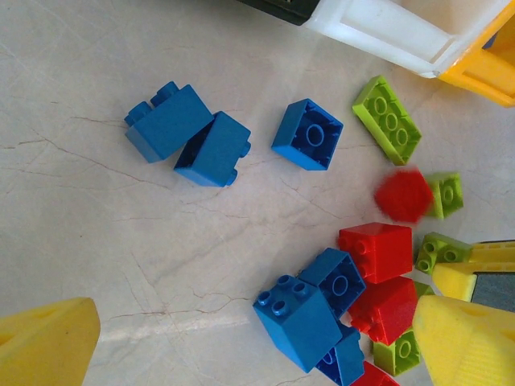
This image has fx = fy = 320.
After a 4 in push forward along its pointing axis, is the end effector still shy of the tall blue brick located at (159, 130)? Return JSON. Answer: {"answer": false}
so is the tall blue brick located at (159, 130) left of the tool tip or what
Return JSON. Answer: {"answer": true}
